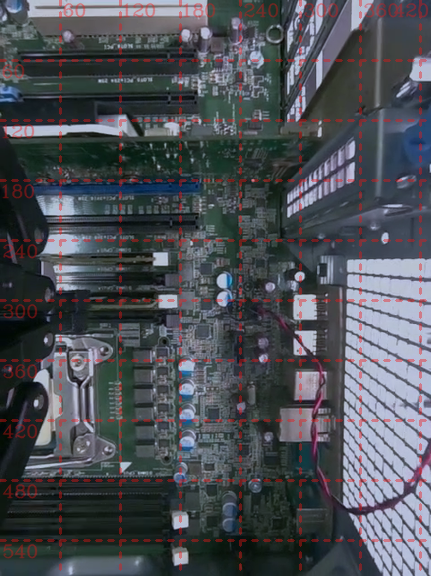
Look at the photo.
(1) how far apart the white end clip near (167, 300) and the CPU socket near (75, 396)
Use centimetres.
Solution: 7.5
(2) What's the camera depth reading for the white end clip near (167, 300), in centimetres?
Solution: 17.2
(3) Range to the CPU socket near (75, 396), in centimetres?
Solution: 19.0
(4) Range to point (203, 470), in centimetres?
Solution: 19.8
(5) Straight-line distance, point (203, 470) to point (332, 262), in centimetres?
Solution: 13.4
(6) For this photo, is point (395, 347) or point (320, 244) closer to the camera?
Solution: point (395, 347)
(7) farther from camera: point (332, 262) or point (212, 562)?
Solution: point (212, 562)
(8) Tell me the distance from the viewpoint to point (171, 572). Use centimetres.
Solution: 19.3
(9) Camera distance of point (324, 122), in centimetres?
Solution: 11.5
